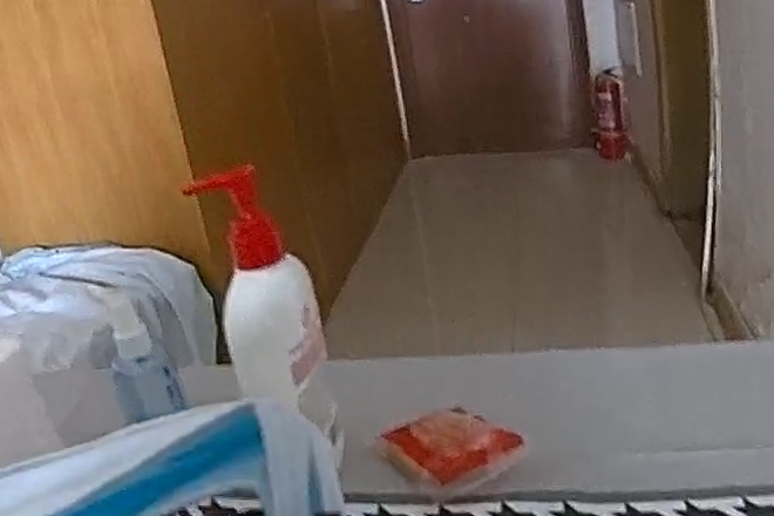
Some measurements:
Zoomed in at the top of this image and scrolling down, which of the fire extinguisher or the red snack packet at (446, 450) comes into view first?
the fire extinguisher
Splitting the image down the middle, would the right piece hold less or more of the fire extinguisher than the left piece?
more
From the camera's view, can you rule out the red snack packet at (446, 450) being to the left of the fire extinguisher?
no
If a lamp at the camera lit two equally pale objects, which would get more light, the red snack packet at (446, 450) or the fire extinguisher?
the red snack packet
